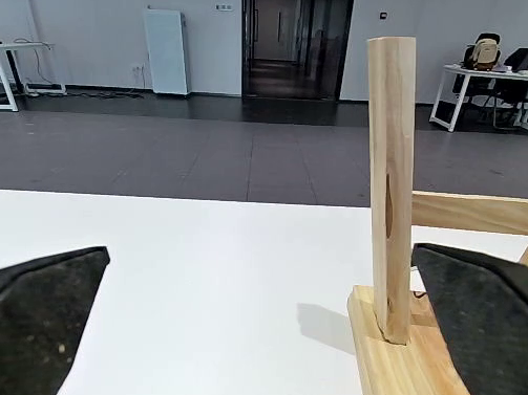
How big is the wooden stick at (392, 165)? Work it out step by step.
Real size ≈ 22.4 cm
Endpoints: (392, 38), (392, 342)
Apparent size = 342 - 38 = 304 px
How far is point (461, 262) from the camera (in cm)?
7.7
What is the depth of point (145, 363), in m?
0.260
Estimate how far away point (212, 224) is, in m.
0.466
